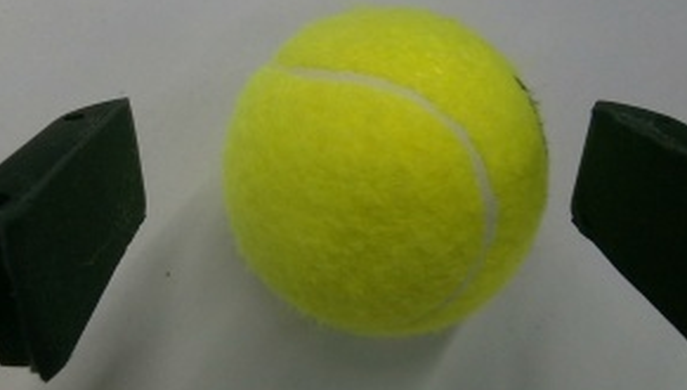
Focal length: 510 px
1. What is the depth separation between the spot at pixel (x=440, y=206) and the spot at pixel (x=208, y=159), the farther of the two, in mm? Digits only.
56
2. What is the depth separation between the spot at pixel (x=67, y=294) and the spot at pixel (x=567, y=365), the farther of the two, in mm? Digits only.
67
3. What is the depth separation between the spot at pixel (x=593, y=147) and the spot at pixel (x=173, y=362), the farther of the two, in mm? Digits only.
27
